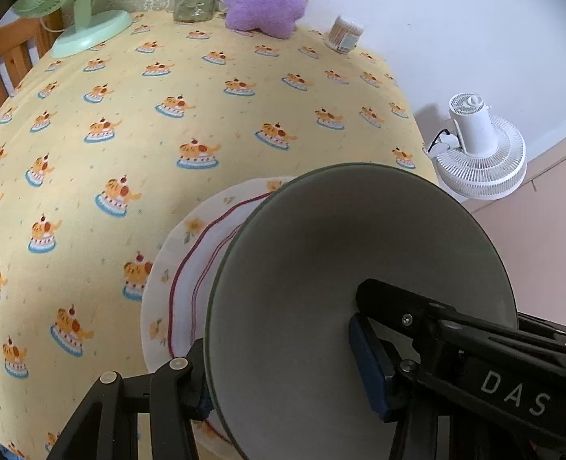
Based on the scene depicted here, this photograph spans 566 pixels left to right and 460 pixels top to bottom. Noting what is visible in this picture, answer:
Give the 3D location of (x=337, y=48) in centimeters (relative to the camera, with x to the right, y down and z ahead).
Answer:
(9.7, -35.0, 38.0)

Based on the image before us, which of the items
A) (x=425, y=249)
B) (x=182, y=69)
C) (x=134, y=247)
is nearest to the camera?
(x=425, y=249)

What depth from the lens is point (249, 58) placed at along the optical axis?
29.5 cm

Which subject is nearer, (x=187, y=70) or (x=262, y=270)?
(x=262, y=270)

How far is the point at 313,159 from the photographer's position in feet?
0.820

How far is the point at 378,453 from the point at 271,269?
9.8 cm

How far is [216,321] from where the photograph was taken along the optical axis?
2.52 inches

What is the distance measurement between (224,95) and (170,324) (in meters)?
0.244

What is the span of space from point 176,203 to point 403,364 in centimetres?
18.9

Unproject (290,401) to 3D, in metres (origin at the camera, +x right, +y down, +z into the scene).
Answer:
(0.002, 0.071, 0.087)

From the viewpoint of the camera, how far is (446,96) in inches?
21.26

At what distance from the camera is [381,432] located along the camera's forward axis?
8.4 cm

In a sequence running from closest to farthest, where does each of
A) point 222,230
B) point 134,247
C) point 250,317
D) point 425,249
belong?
point 250,317 < point 425,249 < point 222,230 < point 134,247

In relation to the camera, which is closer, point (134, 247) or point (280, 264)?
point (280, 264)

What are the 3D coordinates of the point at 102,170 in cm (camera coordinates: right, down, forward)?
(-16.4, -5.7, 18.0)

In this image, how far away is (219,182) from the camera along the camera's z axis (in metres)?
0.209

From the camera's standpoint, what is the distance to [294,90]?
28.9 cm

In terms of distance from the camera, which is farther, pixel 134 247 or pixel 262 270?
pixel 134 247

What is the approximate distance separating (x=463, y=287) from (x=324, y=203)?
7.9 cm

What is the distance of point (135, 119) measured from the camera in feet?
0.684

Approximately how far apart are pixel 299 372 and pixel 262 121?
23.7cm

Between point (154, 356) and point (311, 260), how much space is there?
0.101 meters

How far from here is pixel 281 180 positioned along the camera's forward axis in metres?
0.178
